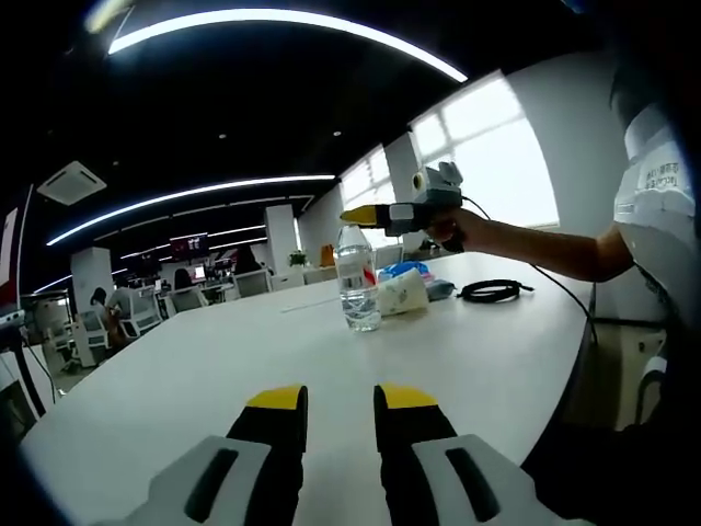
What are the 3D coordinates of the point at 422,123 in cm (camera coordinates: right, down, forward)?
(105.8, -221.8, 272.7)

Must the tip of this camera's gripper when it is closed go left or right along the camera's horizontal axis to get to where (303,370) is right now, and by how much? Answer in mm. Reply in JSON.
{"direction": "left", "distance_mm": 51}

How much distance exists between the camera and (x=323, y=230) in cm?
567.7

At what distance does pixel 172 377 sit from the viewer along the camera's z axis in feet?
0.762

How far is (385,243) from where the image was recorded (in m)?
4.221

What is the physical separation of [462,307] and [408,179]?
10.894 ft

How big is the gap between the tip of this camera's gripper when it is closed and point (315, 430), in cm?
7.4

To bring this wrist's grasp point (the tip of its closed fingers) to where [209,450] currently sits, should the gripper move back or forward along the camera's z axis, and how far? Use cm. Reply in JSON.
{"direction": "back", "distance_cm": 7.9}

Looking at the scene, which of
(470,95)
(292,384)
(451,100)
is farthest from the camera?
(451,100)

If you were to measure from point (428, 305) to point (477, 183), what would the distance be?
8.533 feet

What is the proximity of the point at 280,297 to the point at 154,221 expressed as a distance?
5.241 m

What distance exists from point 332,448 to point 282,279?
9.162ft

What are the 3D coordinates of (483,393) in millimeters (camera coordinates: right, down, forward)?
(109, 96, 147)

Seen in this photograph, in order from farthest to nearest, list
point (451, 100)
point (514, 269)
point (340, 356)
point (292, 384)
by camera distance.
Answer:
point (451, 100)
point (514, 269)
point (340, 356)
point (292, 384)

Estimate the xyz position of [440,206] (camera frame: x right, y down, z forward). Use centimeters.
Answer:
(13.9, -10.5, 32.3)

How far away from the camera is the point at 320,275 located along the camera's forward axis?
3.389m

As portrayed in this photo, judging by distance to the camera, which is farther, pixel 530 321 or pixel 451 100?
pixel 451 100

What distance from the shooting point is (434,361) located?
22.3cm

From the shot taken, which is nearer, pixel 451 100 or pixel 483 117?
pixel 483 117

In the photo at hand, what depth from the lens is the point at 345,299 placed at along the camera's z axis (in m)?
0.345

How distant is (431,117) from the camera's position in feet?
8.401

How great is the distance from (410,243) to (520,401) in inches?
140.55

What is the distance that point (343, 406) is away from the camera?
0.175 meters

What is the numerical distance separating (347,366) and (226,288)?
2.726 meters

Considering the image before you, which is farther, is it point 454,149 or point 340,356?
point 454,149

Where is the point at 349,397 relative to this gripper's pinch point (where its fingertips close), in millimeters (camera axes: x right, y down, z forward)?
(3, 59, 63)

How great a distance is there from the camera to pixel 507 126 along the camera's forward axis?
1.683m
